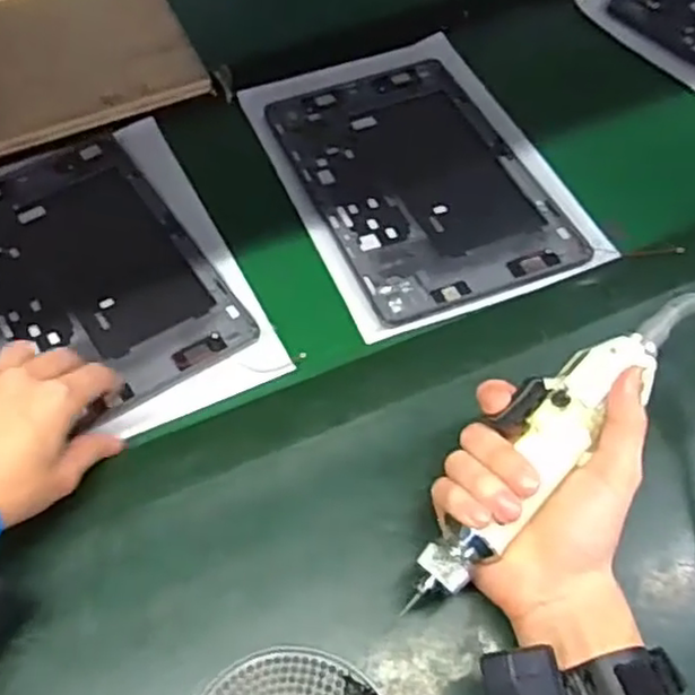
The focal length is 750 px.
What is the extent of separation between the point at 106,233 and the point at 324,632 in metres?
0.34

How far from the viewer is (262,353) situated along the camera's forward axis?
507mm

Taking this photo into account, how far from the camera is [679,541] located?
1.507ft

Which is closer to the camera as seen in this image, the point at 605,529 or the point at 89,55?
the point at 605,529

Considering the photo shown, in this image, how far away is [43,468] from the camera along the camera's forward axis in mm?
377

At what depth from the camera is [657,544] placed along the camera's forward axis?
0.46 metres

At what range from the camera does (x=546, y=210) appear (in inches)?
23.06

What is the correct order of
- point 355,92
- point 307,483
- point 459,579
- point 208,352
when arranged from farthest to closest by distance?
point 355,92 > point 208,352 > point 307,483 > point 459,579

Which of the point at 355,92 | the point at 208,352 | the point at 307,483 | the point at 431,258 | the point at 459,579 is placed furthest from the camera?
the point at 355,92

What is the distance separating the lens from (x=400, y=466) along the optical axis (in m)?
0.45

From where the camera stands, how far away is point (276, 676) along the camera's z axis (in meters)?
0.39

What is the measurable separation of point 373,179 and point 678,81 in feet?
0.95

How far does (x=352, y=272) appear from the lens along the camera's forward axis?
54.7cm

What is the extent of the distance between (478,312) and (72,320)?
28.7 centimetres

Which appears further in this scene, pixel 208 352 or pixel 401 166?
pixel 401 166

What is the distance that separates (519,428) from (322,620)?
153mm

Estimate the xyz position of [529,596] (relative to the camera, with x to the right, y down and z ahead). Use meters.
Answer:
(0.093, 0.128, 0.389)

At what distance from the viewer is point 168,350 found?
1.662 ft

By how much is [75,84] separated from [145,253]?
0.24m

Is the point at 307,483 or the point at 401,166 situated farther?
the point at 401,166

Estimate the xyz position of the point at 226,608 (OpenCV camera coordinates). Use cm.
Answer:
(-6.8, 14.6, 40.8)

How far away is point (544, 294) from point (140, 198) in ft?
1.03

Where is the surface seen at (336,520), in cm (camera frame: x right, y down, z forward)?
(-0.7, 10.1, 43.3)
